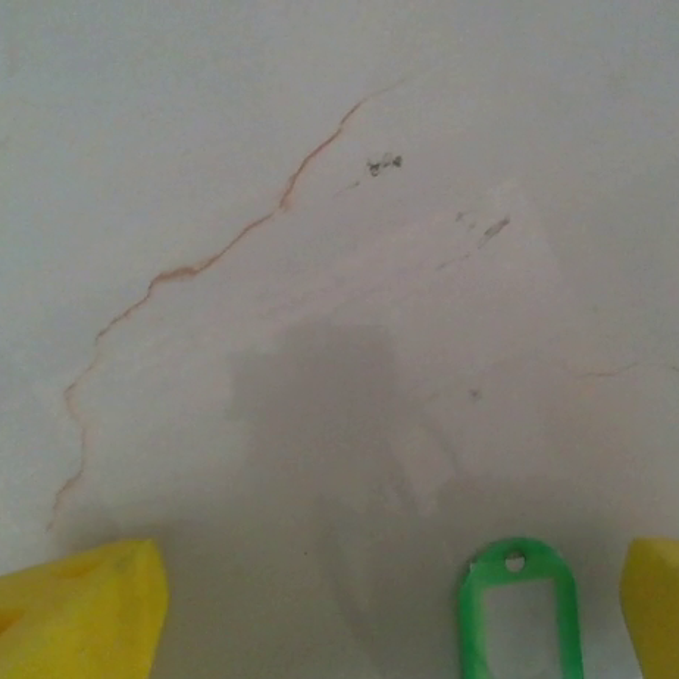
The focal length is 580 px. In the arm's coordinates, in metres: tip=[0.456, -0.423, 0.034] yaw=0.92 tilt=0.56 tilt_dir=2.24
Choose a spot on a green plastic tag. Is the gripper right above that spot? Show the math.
Green plastic tag: pixel (509, 562)
Going straight down, the gripper lands at: (388, 556)
Offset right in the picture ≈ 0.021 m
Offset up in the picture ≈ -0.001 m
Picture right, in the arm's axes = (cos(yaw), sin(yaw)) = (cos(0.92), sin(0.92)) = (0.606, 0.796)
Picture up, in the arm's axes = (-sin(yaw), cos(yaw)) = (-0.796, 0.606)
Move = offset right × picture right + offset up × picture up = 0.021 × (0.606, 0.796) + (-0.001) × (-0.796, 0.606) = (0.014, 0.016) m
New position = tip + move = (0.456, -0.423) + (0.014, 0.016) = (0.470, -0.407) m
Length of the move = √(0.014² + 0.016²) = 0.021 m
Lined up (within 0.02 m)? 0.021 ≥ 0.02, so no
